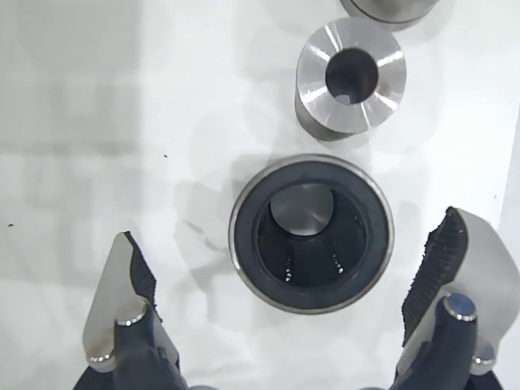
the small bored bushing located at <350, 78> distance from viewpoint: 0.109 m
